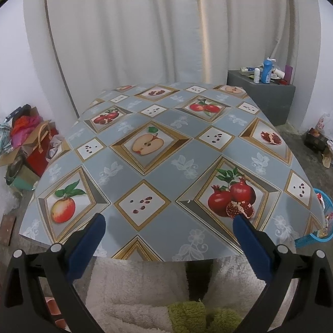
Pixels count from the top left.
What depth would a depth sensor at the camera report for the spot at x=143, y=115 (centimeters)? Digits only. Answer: 42.8
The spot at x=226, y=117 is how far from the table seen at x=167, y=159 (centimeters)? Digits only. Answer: 21.0
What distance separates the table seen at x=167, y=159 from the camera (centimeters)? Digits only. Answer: 29.7
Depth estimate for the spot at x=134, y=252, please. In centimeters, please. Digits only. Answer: 18.7
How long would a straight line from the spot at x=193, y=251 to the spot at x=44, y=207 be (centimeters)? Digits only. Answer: 28.8
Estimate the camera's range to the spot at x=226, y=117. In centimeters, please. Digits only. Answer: 37.9
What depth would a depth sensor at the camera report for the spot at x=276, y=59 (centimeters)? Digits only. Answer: 91.7
